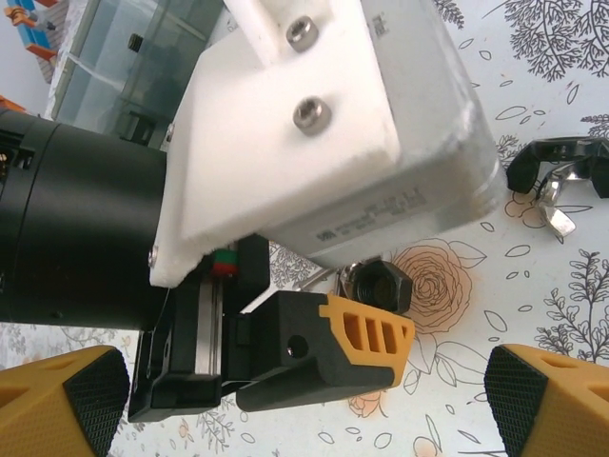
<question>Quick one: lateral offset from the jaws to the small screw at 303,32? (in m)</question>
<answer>With respect to the gripper tips, the lateral displacement of the small screw at 303,32 is 0.001m to the left.</answer>
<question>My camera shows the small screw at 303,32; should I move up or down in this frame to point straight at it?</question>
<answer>From the wrist cam's viewpoint, getting the tool on the small screw at 303,32 means going up.</answer>
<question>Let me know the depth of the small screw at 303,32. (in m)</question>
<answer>The range from the camera to the small screw at 303,32 is 0.062m.</answer>
